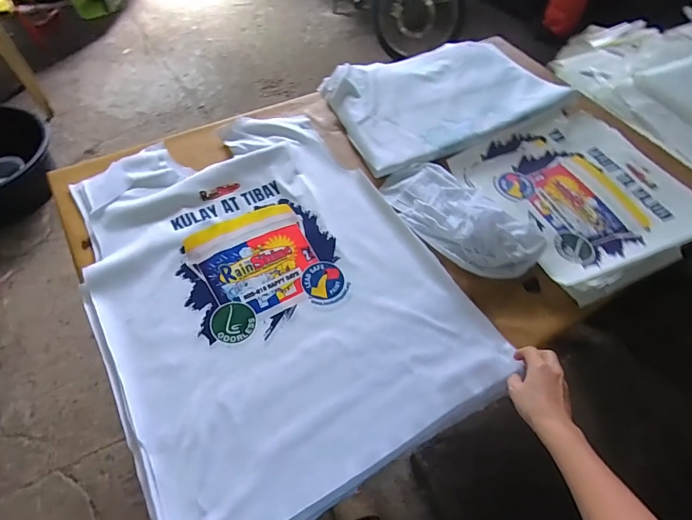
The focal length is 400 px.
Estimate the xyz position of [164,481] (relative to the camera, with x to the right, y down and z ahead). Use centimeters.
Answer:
(-23.5, 28.6, 51.2)

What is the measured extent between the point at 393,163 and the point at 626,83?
0.722 meters

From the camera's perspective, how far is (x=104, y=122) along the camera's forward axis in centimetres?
199.1

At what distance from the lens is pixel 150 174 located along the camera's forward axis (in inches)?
30.47

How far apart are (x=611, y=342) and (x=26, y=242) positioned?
223.3cm

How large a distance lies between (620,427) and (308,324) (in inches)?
49.59

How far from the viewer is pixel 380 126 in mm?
889

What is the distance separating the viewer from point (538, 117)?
35.74 inches

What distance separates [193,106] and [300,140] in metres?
1.602

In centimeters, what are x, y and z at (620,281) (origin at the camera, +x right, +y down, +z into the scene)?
(48.3, 3.7, 69.4)

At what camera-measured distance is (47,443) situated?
3.908ft

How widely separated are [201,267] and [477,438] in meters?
0.956

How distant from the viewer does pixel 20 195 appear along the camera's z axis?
158.0cm

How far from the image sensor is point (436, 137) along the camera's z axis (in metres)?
0.881

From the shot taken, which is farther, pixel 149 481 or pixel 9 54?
pixel 9 54

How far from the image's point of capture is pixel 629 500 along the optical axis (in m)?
0.381

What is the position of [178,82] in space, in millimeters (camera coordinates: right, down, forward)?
(-963, -1017, 2271)

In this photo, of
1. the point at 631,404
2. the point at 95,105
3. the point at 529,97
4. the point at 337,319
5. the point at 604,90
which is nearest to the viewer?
the point at 337,319

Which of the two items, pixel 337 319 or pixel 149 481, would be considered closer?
pixel 149 481

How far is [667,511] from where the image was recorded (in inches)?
52.60

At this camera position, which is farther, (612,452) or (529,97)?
(612,452)

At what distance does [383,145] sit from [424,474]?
929mm

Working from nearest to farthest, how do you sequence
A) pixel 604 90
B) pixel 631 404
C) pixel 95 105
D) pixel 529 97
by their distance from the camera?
pixel 529 97, pixel 604 90, pixel 631 404, pixel 95 105
